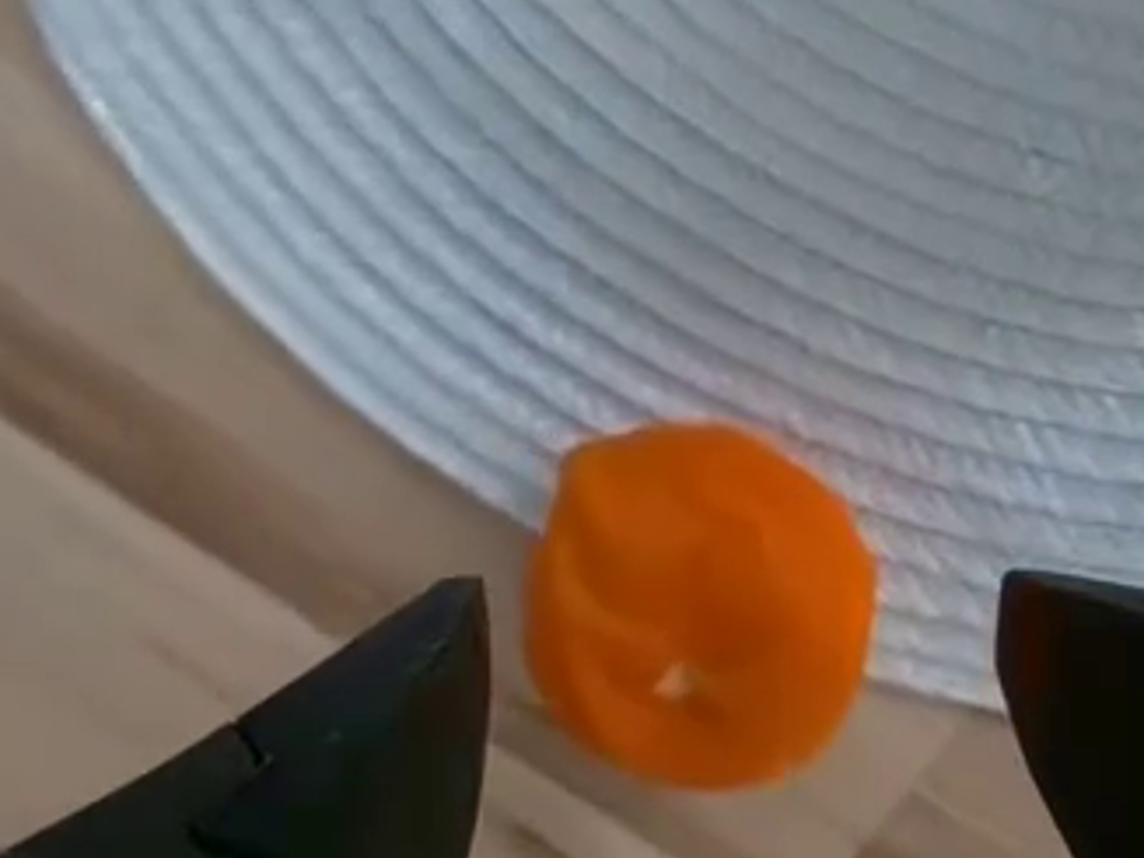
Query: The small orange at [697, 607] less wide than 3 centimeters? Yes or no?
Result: No
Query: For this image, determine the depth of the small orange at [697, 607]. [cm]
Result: That's 12.4 centimeters.
